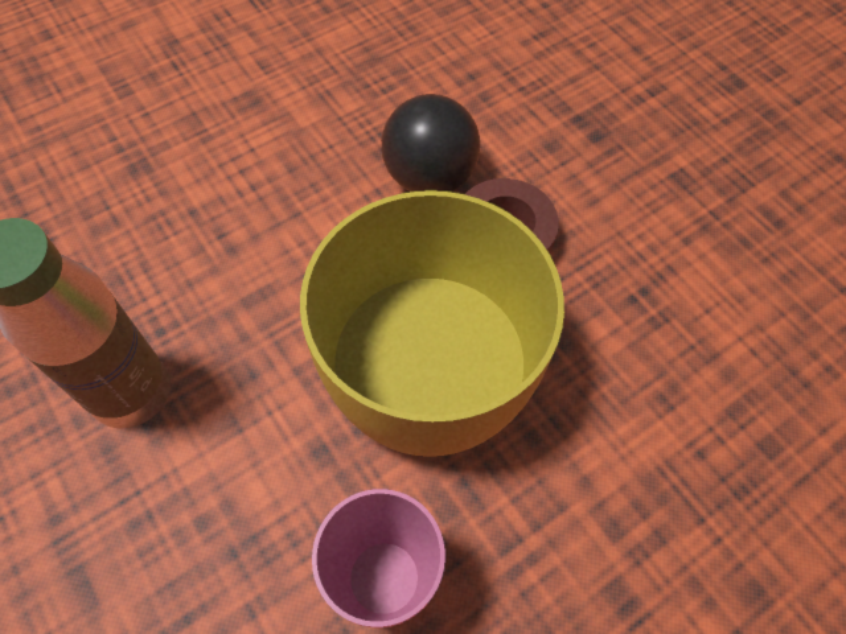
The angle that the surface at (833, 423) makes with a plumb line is 90 degrees.
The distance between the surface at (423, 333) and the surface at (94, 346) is 160 mm.
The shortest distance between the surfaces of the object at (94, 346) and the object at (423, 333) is 76 mm.
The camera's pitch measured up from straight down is 28 degrees.
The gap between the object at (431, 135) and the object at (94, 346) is 159 mm.
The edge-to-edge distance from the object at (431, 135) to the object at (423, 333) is 39 mm.
